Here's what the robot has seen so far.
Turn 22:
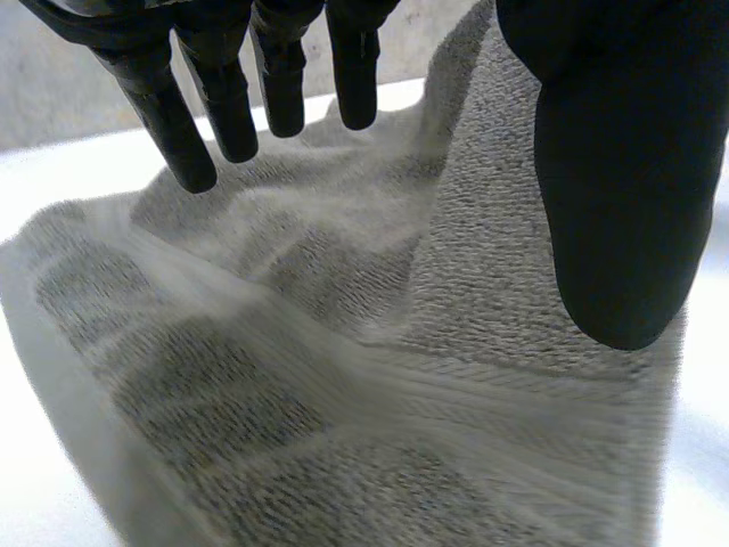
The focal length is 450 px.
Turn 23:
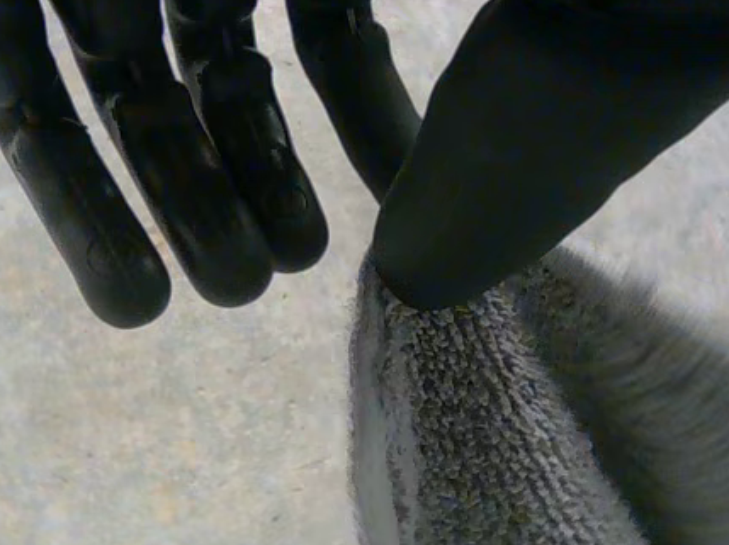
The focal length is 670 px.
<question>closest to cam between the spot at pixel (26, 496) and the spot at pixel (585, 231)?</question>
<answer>The spot at pixel (26, 496)</answer>
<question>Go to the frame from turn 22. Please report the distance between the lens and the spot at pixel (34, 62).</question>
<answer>23.2 inches</answer>
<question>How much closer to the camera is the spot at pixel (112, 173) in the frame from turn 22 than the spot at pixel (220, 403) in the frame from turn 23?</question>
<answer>8.0 inches</answer>
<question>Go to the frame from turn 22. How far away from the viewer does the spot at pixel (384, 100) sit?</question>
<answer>27.5 inches</answer>
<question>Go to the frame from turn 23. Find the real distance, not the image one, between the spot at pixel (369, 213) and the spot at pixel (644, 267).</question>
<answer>12.3 inches</answer>
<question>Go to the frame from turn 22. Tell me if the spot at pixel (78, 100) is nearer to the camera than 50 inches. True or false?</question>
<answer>True</answer>
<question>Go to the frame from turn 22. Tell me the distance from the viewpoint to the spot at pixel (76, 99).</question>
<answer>24.7 inches</answer>
